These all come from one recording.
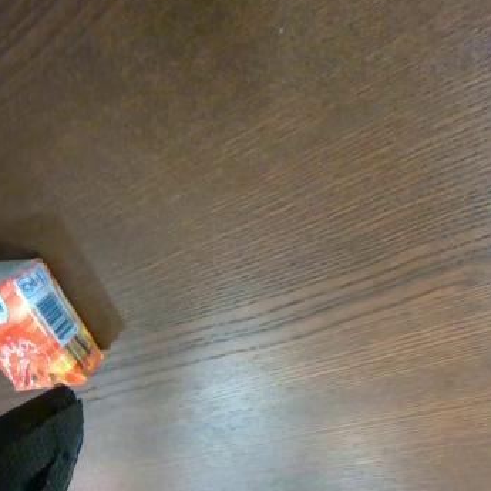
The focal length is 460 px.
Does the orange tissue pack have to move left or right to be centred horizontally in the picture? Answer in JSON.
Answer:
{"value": "right"}
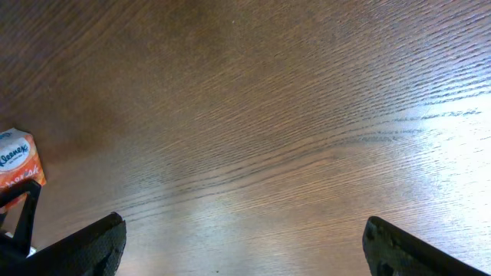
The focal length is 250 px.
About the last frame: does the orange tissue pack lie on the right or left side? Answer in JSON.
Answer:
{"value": "left"}
